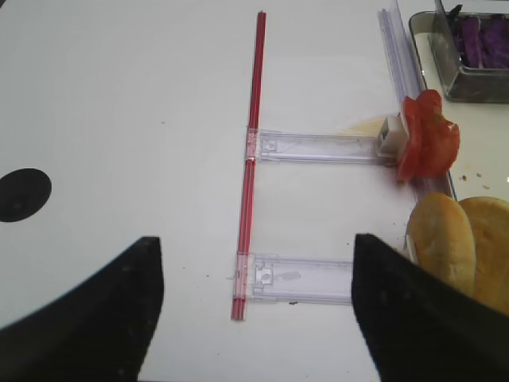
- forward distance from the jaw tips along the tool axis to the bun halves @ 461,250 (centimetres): 10
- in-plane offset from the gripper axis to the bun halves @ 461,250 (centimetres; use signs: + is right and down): [13, 6]
